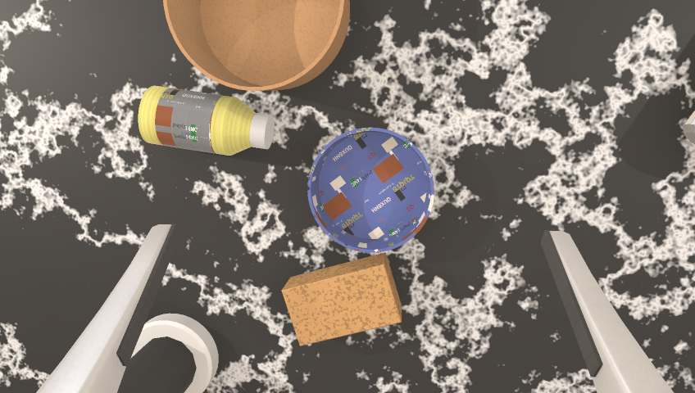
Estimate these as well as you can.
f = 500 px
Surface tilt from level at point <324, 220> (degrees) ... 84 degrees
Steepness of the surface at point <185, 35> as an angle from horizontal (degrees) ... 88 degrees
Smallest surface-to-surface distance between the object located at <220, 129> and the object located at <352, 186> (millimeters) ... 43 mm
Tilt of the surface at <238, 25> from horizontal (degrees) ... 0 degrees
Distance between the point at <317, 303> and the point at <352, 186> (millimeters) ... 109 mm
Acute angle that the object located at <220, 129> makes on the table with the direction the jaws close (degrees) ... 7 degrees
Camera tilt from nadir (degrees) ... 12 degrees
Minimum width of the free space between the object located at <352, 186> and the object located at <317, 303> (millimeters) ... 10 mm
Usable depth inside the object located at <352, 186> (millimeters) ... 27 mm
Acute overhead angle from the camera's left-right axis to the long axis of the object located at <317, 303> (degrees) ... 17 degrees
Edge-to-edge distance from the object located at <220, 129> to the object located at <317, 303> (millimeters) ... 123 mm
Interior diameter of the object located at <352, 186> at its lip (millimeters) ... 102 mm
